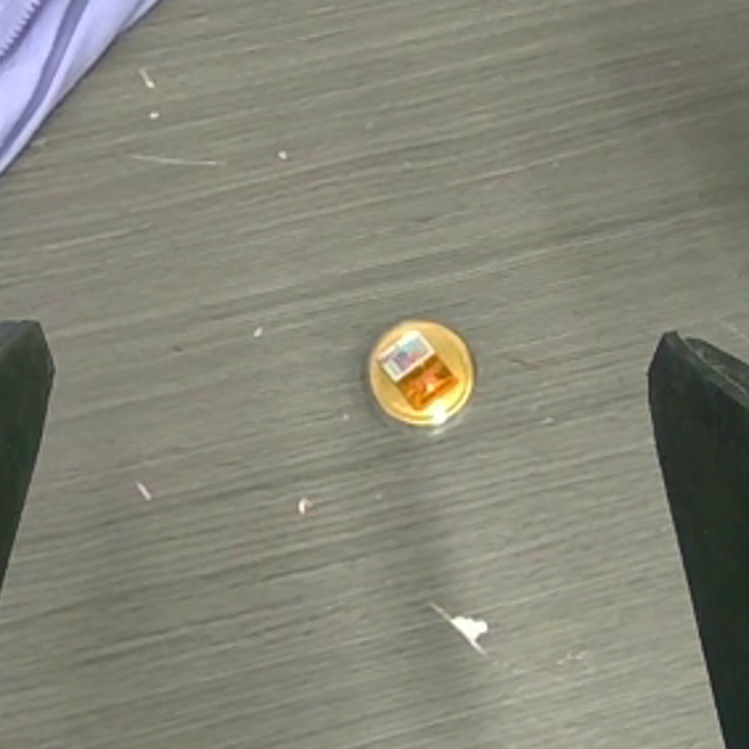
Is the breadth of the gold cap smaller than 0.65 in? no
